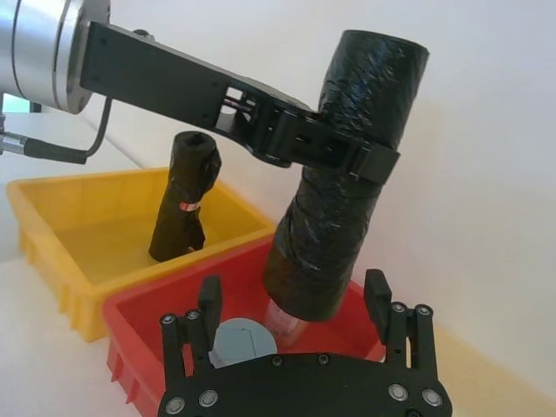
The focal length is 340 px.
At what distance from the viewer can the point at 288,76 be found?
1.338 ft

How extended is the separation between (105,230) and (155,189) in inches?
3.24

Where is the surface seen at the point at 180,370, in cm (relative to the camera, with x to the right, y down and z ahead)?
(-3.7, 6.1, 12.7)

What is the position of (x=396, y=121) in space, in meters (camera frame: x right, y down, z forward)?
(0.057, -0.042, 0.165)

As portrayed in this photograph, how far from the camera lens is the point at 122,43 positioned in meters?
0.124

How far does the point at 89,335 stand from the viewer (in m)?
0.290

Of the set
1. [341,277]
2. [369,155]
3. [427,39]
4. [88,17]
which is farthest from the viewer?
[427,39]

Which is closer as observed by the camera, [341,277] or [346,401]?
[346,401]

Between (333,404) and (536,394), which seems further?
(536,394)

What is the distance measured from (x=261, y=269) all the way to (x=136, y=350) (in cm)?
20.4

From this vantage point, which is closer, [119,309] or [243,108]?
[243,108]

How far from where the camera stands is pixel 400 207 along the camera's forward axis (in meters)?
0.368

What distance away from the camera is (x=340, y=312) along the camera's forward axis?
0.392m

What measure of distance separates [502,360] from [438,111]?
259 mm

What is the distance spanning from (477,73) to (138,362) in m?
0.358

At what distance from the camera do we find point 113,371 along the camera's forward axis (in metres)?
0.266

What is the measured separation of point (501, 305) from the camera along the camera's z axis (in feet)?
1.090

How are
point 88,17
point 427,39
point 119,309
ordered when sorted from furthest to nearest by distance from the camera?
point 427,39 → point 119,309 → point 88,17

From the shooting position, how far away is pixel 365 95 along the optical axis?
0.518ft

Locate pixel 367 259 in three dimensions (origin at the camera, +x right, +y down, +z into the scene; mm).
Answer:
(104, 60, 405)

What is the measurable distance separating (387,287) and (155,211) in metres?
0.386

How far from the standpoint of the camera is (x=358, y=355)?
1.255ft
